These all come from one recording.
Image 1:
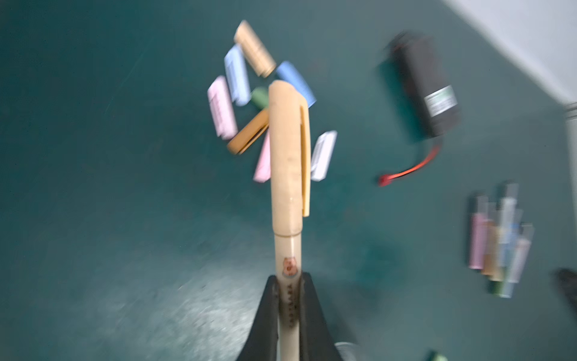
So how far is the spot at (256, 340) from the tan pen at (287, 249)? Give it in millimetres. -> About 31 mm
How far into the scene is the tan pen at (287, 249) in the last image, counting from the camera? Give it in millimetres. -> About 84 mm
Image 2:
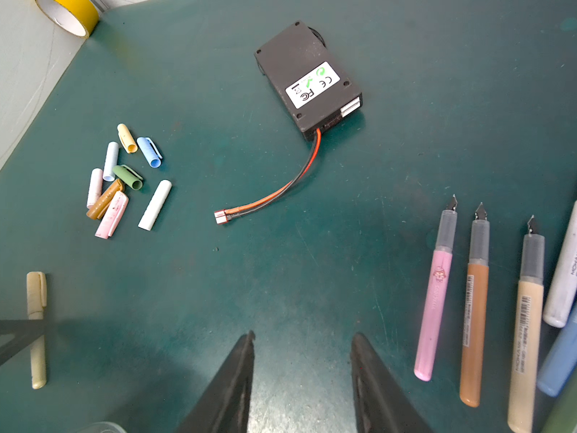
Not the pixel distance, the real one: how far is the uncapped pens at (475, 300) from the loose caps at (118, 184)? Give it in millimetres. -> About 399 mm
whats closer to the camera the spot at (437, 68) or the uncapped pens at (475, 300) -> The uncapped pens at (475, 300)
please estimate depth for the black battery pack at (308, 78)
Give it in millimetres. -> About 249 mm
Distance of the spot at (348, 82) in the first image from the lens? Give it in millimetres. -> About 287 mm
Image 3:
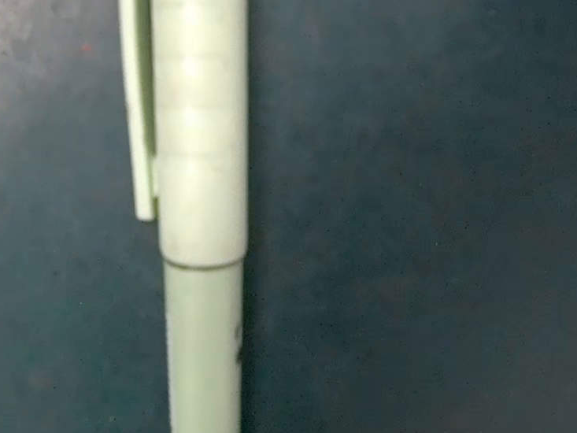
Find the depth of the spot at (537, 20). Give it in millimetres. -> About 87 mm
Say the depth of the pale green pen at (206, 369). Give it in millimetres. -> About 78 mm
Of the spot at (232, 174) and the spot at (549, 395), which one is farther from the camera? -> The spot at (549, 395)
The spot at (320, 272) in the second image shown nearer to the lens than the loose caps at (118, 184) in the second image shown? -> Yes
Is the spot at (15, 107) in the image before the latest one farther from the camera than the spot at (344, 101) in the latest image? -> Yes
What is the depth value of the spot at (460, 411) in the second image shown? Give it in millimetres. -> About 149 mm
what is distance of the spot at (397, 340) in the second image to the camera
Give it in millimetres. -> About 173 mm
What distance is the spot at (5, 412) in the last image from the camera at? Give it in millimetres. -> About 88 mm
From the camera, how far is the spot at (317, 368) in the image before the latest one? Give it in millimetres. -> About 187 mm
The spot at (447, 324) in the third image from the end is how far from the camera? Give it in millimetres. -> About 286 mm
